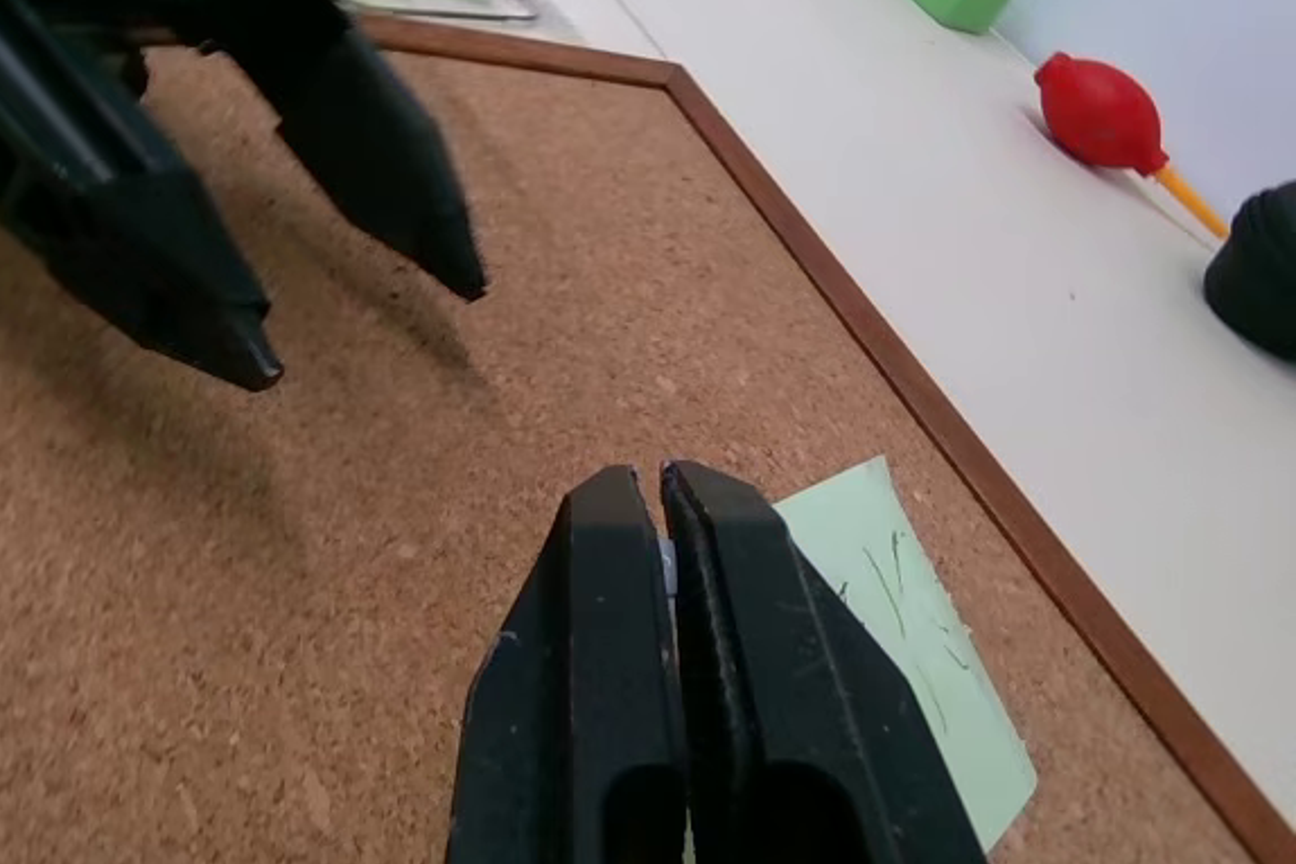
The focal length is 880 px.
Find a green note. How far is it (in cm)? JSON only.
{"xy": [852, 531], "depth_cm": 21.1}
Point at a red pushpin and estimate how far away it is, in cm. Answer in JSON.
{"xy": [1102, 118], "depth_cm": 49.4}
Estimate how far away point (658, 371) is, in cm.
22.3
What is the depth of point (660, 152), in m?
0.300
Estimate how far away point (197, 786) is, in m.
0.123
